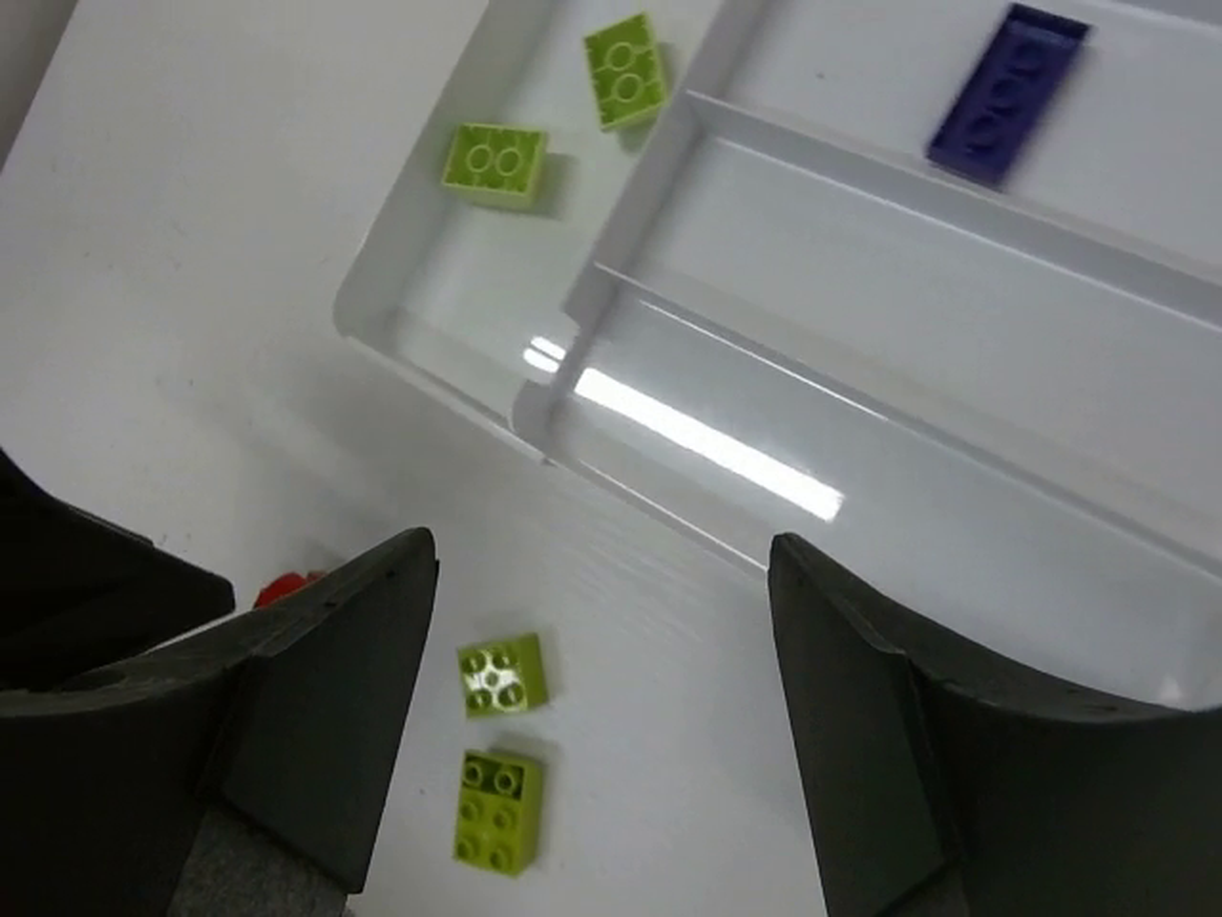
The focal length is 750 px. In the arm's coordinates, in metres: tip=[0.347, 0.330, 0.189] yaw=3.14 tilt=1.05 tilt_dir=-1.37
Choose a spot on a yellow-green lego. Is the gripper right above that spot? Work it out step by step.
Yellow-green lego: at (503, 784)
Going straight down, the gripper lands at: (759, 555)
Error right in the picture ≈ -0.109 m
Error up in the picture ≈ -0.097 m
Picture right, in the arm's axes = (cos(yaw), sin(yaw)) = (cos(3.14), sin(3.14)) = (-1.000, 0.002)
Picture up, in the arm's axes = (-sin(yaw), cos(yaw)) = (-0.002, -1.000)
Move = error right × picture right + error up × picture up = -0.109 × (-1.000, 0.002) + (-0.097) × (-0.002, -1.000) = (0.109, 0.097) m
New position = tip + move = (0.347, 0.330) + (0.109, 0.097) = (0.456, 0.427) m
Distance to move = √(0.109² + 0.097²) = 0.146 m
Lined up (within 0.02 m)? 0.146 ≥ 0.02, so no
